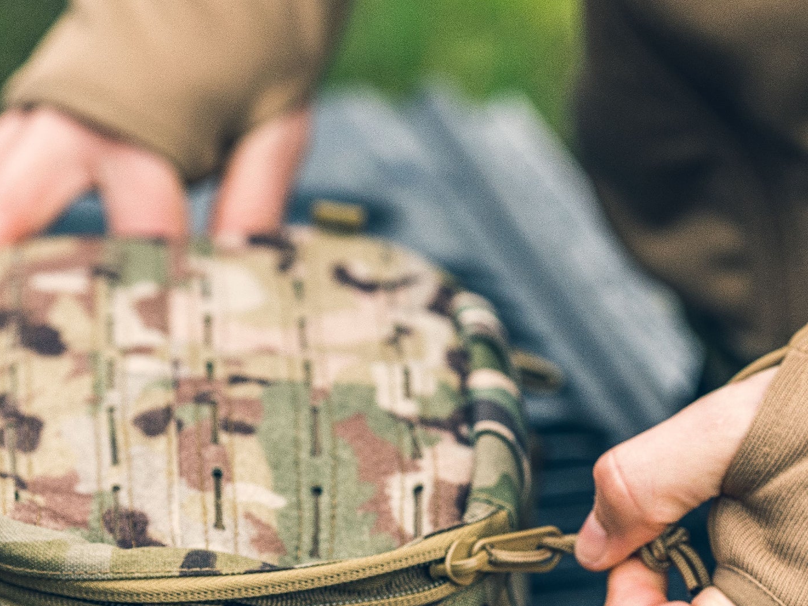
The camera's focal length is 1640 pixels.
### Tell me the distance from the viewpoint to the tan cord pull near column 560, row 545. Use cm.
around 43.0 centimetres

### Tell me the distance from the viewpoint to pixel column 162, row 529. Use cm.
around 41.8 centimetres

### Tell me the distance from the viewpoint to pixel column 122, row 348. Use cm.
around 46.0 centimetres

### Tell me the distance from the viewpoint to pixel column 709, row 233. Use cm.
around 50.7 centimetres

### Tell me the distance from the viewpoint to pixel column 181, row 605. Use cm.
around 40.2 centimetres

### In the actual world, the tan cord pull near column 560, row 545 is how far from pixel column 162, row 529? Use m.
around 0.104 metres

